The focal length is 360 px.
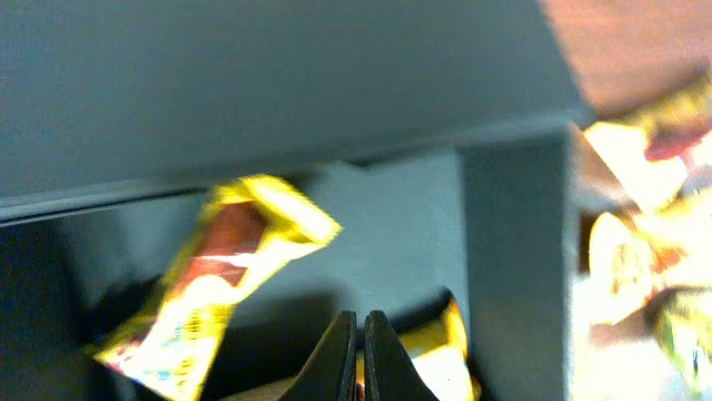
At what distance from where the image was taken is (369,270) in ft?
0.646

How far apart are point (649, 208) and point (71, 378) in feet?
1.050

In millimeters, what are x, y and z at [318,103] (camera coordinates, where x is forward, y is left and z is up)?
(100, 11, 27)

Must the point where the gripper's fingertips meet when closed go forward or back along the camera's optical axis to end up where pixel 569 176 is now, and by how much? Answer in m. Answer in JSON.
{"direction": "forward", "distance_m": 0.025}

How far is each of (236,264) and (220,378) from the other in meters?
0.080

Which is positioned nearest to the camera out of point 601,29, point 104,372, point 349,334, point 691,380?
point 349,334

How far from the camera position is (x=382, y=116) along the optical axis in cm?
10.5

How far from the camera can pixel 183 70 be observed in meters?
0.093

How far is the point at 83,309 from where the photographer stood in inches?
6.28

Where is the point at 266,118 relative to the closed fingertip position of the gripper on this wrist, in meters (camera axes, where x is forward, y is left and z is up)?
(0.002, 0.024, 0.056)

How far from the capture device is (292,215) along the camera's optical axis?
0.154m

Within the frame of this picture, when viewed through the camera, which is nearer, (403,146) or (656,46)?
(403,146)

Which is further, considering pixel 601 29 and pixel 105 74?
pixel 601 29

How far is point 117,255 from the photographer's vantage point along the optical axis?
0.163 meters

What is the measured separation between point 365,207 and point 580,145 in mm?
143

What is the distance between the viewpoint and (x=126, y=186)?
0.092 metres

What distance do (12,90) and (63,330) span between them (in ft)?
0.346

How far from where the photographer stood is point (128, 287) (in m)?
0.167

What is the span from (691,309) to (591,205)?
4.37 inches

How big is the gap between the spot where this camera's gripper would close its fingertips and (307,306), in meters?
0.103

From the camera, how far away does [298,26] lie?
10.1 cm

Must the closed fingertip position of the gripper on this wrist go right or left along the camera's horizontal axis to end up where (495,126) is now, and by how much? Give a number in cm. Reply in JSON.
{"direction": "right", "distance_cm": 4.4}

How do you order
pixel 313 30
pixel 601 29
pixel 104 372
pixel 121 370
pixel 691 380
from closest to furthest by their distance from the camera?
pixel 313 30, pixel 121 370, pixel 104 372, pixel 601 29, pixel 691 380

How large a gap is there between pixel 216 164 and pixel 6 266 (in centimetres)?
9.3

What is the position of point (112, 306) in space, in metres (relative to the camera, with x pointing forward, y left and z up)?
(0.166, 0.115, -0.049)

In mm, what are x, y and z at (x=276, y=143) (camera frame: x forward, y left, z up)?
(99, 23, 16)

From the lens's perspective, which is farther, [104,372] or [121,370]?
[104,372]
